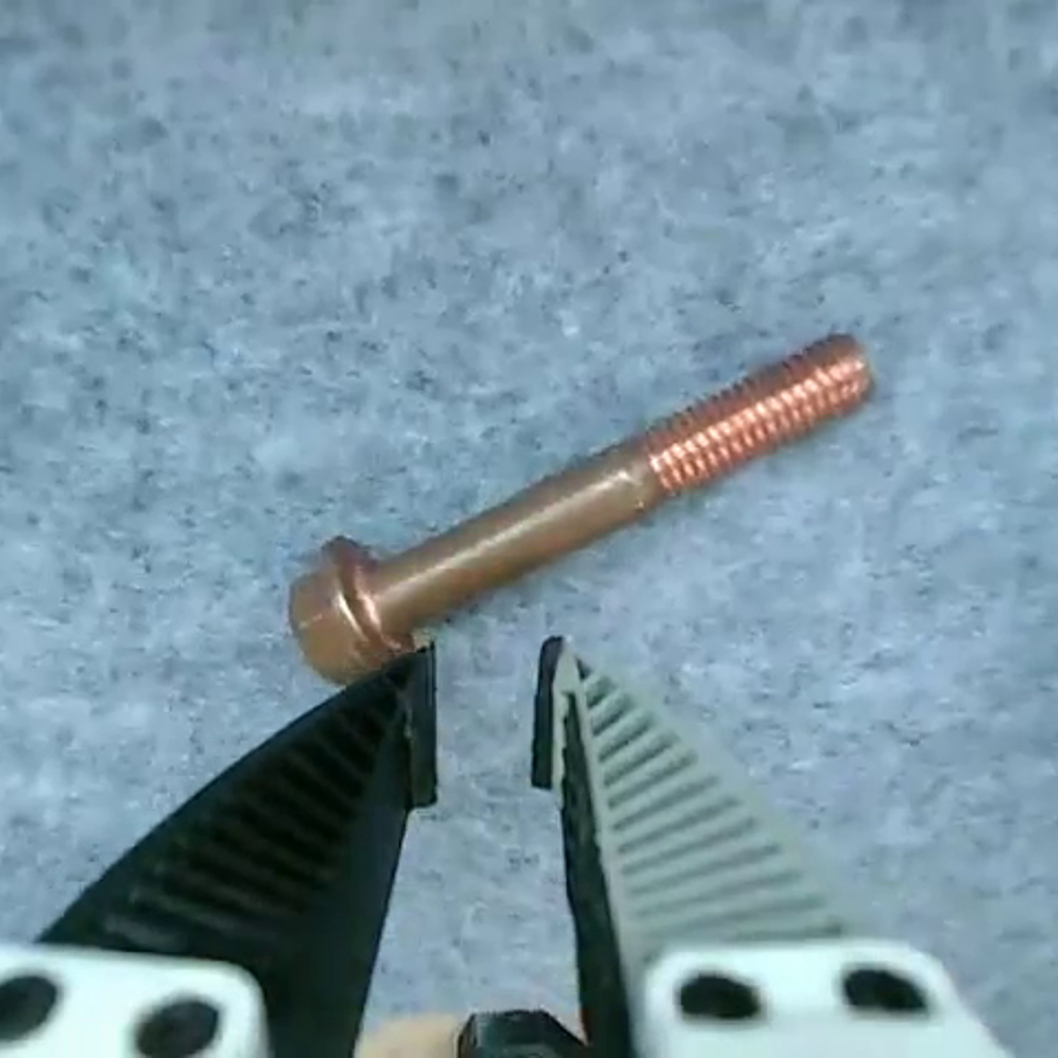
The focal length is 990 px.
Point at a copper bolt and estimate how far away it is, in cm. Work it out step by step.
Location: (574, 508)
Opposite edges: (296, 636), (849, 335)
Size in the image = sqrt((849 - 296)^2 + (636 - 335)^2) = 630 px
Physical size: about 7.7 cm
Distance from the camera = focal length * physical size / size in the image = 990 * 7.7 / 630 = 12.1 cm
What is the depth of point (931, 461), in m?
0.12
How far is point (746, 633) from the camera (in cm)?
13.3
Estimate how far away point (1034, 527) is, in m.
0.12
